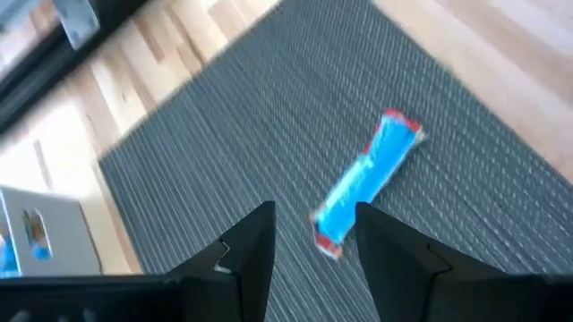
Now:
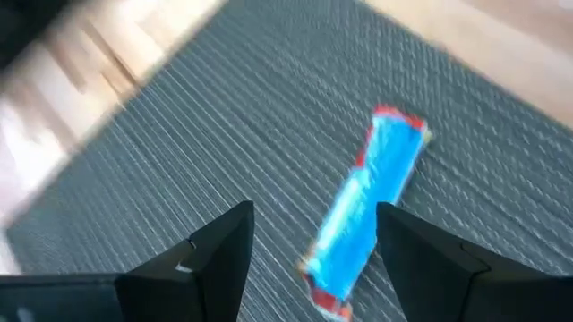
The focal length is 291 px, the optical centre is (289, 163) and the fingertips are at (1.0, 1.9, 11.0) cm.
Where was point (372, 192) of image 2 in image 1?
[370, 173]
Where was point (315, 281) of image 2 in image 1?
[319, 229]
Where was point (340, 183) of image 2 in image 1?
[349, 163]
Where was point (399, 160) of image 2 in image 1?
[394, 152]
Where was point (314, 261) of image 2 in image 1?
[321, 215]
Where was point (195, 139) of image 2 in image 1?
[245, 115]
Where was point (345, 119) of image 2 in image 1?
[361, 114]
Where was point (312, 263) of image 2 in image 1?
[319, 216]
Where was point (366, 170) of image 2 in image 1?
[368, 156]
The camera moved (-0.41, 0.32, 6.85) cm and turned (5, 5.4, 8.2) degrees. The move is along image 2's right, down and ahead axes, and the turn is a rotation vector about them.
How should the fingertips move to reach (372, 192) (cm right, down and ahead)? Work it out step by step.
Same point in image 1: (370, 173)
Lens distortion: small
With the camera's turn undone = (370, 173) rotated by (-5, -5.4, -8.2) degrees = (344, 188)
Parallax in x = 344 − 372 = -28 px
Pixels from centre = 344 − 289 = 55 px
Depth = (focal length × move right − pixels from centre × move ahead) ÷ parallax = (291 × (-0.41) − 55 × 6.85) ÷ (-28) = (-119.31 − 376.75) ÷ (-28) = -496.06 ÷ (-28) = 17.7 cm
Right of the camera = (x − centre x) × depth ÷ focal length = (372 − 289) × 17.7 ÷ 291 = 5.0 cm
Down from the camera = (y − centre y) × depth ÷ focal length = (192 − 163) × 17.7 ÷ 291 = 1.8 cm
From the fingertips = (right, down, depth) − fingertips = (5.0, 1.8, 17.7) − (1.0, 1.9, 11.0) = (4.0, -0.1, 6.7) cm
Is that point where the fingertips would close? no
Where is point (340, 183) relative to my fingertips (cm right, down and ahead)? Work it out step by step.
Same point in image 1: (349, 163)
Lens distortion: small
With the camera's turn undone = (349, 163) rotated by (-5, -5.4, -8.2) degrees = (322, 182)
Parallax in x = 322 − 340 = -18 px
Pixels from centre = 322 − 289 = 33 px
Depth = (focal length × move right − pixels from centre × move ahead) ÷ parallax = (291 × (-0.41) − 33 × 6.85) ÷ (-18) = (-119.31 − 226.05) ÷ (-18) = -345.36 ÷ (-18) = 19.2 cm
Right of the camera = (x − centre x) × depth ÷ focal length = (340 − 289) × 19.2 ÷ 291 = 3.4 cm
Down from the camera = (y − centre y) × depth ÷ focal length = (183 − 163) × 19.2 ÷ 291 = 1.3 cm
From the fingertips = (right, down, depth) − fingertips = (3.4, 1.3, 19.2) − (1.0, 1.9, 11.0) = (2.4, -0.6, 8.2) cm
Is that point where the fingertips would close? no
